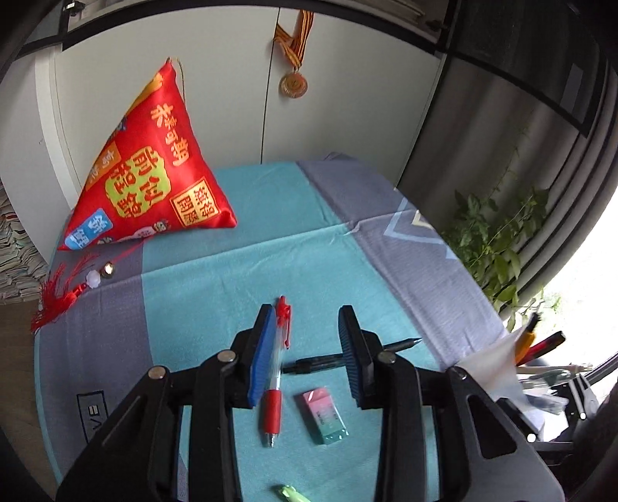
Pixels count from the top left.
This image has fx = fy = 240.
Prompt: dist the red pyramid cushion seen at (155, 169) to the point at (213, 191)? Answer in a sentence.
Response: The distance separating the red pyramid cushion seen at (155, 169) and the point at (213, 191) is roughly 7.3cm.

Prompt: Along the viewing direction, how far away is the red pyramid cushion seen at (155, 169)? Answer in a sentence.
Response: The camera is separated from the red pyramid cushion seen at (155, 169) by 17.4cm.

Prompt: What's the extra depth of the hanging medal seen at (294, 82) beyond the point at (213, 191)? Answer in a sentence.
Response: The depth of the hanging medal seen at (294, 82) exceeds that of the point at (213, 191) by 20.1cm.

